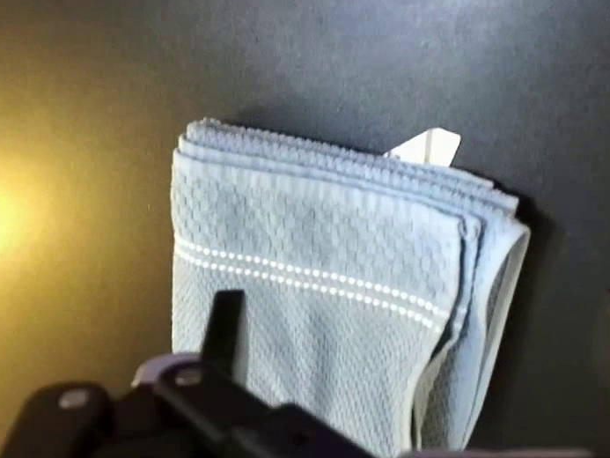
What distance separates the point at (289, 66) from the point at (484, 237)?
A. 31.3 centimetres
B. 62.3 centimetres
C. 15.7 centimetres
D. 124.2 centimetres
C
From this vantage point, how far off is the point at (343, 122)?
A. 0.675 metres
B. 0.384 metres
B
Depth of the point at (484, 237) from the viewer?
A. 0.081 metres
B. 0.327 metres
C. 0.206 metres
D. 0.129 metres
B
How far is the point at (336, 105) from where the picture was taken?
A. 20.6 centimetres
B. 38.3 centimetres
B
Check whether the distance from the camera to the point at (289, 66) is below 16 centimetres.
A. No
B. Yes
A
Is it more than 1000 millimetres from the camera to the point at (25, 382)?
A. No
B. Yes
A
